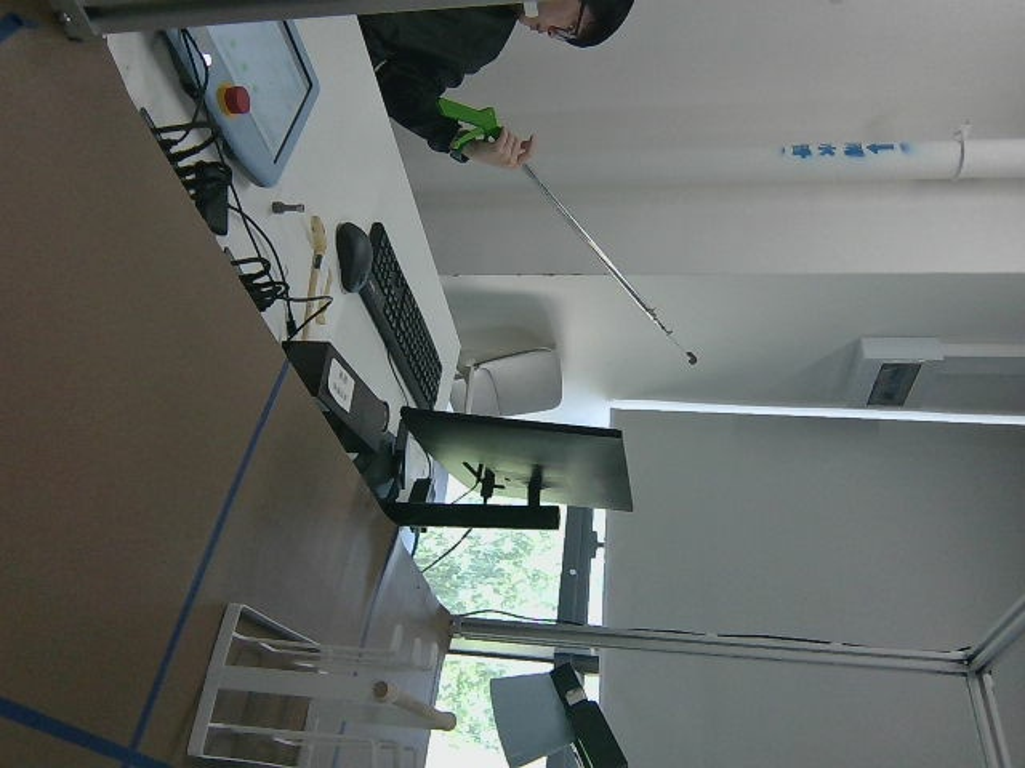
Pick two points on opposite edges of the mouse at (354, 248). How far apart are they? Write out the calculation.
Physical size ~ 10.5 cm
Edge pixels: (351, 223), (359, 290)
Apparent size = sqrt((359 - 351)**2 + (290 - 223)**2) = 67 px
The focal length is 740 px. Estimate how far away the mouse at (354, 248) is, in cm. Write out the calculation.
Distance = focal length * physical size / apparent size = 740 * 10.5 / 67 = 116.0 cm
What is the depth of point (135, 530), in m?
0.581
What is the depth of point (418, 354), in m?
1.491
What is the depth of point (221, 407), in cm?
69.0
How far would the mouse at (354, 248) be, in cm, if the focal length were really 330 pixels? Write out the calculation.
Distance = focal length * physical size / apparent size = 330 * 10.5 / 67 = 51.7 cm
